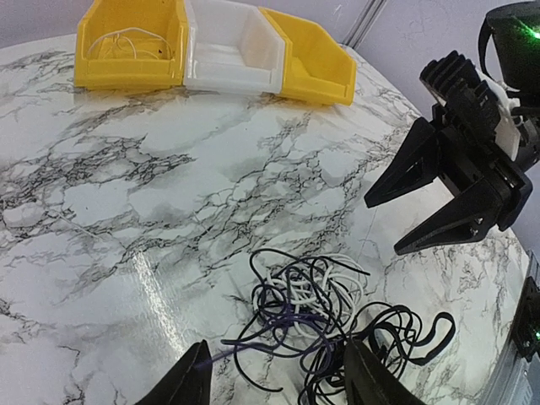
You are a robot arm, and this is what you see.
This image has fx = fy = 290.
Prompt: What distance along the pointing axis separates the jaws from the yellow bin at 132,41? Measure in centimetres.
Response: roughly 34.6 cm

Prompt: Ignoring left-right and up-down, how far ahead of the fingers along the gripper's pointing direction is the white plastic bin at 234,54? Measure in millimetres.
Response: roughly 404 mm

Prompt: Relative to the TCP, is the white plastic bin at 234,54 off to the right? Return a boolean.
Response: false

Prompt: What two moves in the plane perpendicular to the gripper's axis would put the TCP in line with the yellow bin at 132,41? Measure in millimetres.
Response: 215 mm to the left; 171 mm up

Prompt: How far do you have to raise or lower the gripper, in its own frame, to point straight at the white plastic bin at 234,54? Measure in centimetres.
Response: 14.0 cm up

